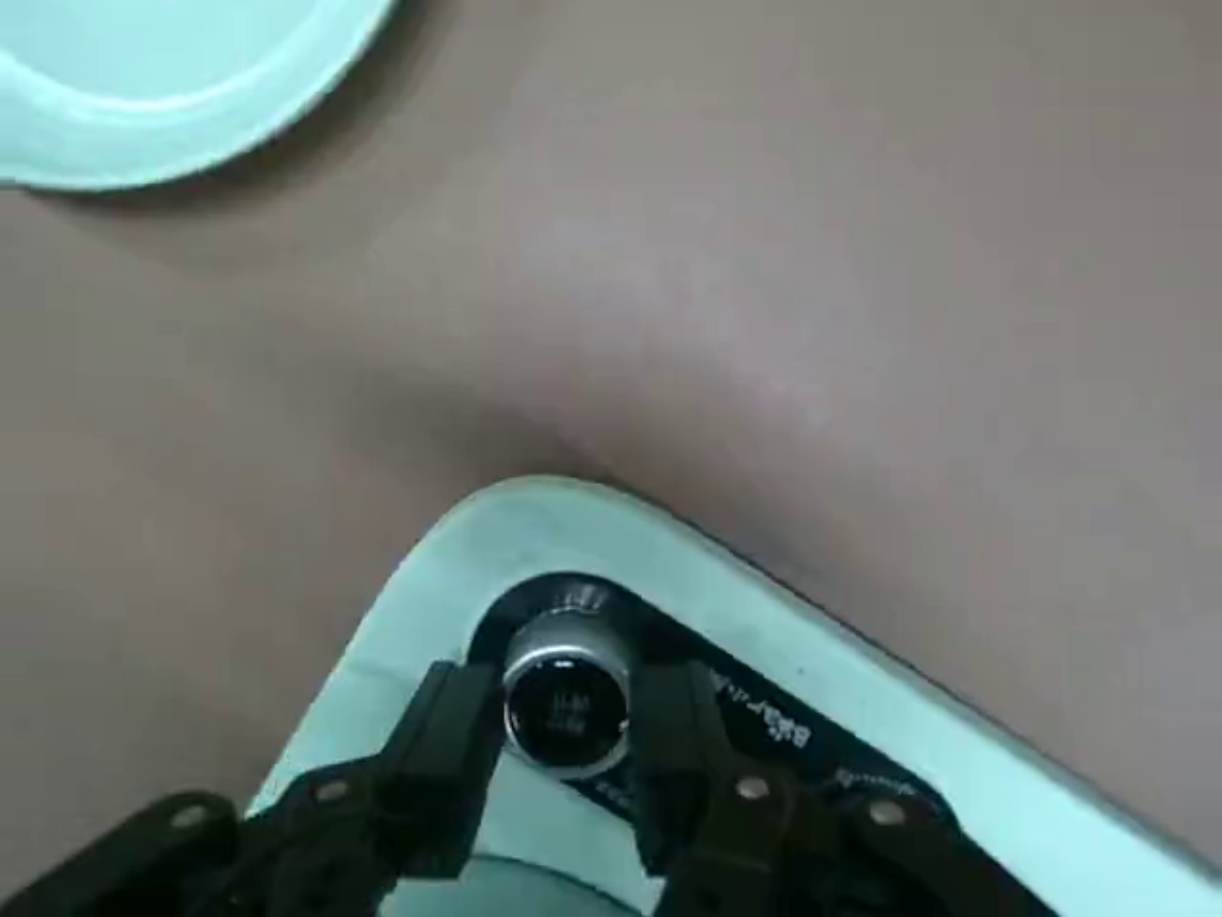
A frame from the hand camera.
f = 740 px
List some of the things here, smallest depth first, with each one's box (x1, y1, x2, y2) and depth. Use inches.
white electric hot plate: [252, 478, 1222, 917]; 7.1 in
white plate: [0, 0, 395, 191]; 8.3 in

